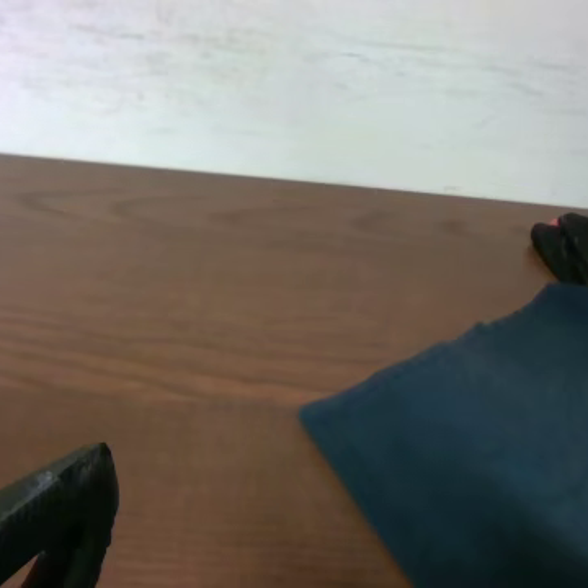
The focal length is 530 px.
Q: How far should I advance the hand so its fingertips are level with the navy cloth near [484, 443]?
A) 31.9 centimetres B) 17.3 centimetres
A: B) 17.3 centimetres
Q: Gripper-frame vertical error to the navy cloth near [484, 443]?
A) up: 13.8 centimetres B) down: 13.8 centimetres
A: B) down: 13.8 centimetres
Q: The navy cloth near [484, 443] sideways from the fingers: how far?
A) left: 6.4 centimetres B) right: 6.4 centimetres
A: B) right: 6.4 centimetres
